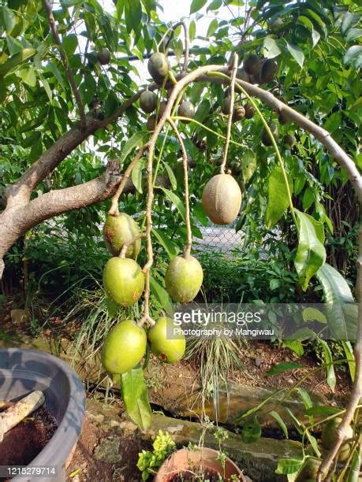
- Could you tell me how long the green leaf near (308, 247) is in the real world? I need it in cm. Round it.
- 10 centimeters or so.
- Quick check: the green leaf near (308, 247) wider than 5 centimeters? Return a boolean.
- false
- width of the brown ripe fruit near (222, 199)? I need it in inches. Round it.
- 2 inches or so.
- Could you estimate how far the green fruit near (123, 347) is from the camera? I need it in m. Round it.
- The green fruit near (123, 347) sits about 0.52 meters away.
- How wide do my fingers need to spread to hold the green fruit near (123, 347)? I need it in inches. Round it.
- 2 inches wide.
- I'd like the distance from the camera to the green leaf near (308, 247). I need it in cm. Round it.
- That's 57 centimeters.
